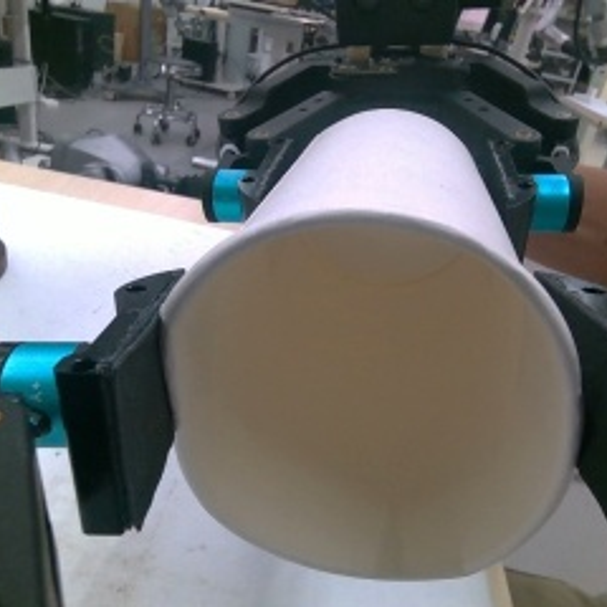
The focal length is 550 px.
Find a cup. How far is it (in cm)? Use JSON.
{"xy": [370, 474], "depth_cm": 9.8}
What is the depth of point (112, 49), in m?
3.567
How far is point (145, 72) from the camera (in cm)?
363.9
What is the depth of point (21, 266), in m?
0.396
